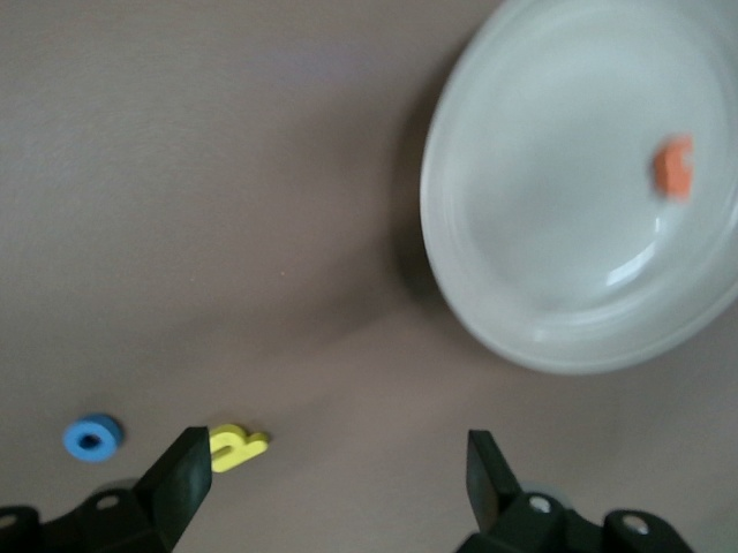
[request] To place the beige plate seen at (519,289) at the orange letter, which direction across the image would it travel, left or right? Format: JSON
[reply] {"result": "right"}
[request] Which vertical direction, in this photo, should the gripper move to put distance between itself and the orange letter? Format: JSON
[reply] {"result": "down"}
[request] Should the gripper be moved down or up in the picture so that it moves toward the beige plate seen at (519,289)? Format: JSON
[reply] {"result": "up"}
